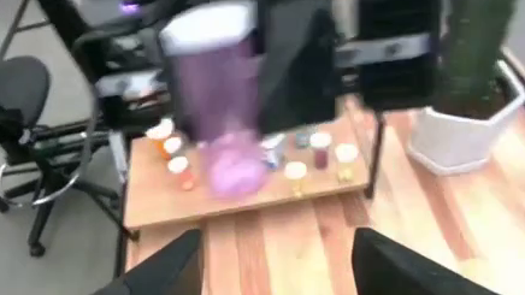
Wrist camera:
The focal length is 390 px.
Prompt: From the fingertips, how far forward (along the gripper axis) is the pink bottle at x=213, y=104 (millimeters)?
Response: That'd be 37 mm.

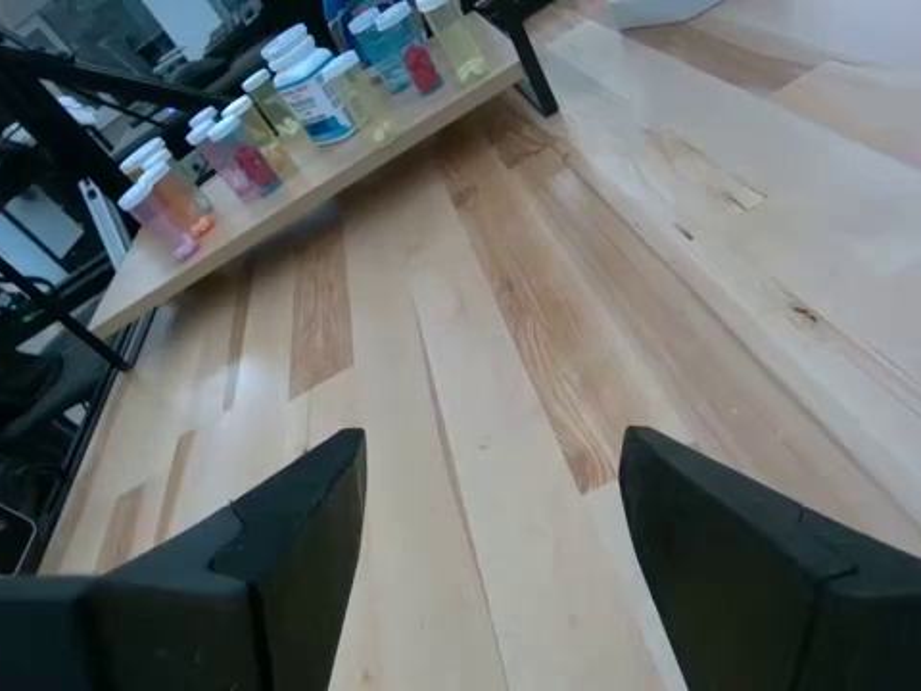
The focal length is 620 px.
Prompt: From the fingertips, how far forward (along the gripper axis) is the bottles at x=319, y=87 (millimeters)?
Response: That'd be 414 mm.

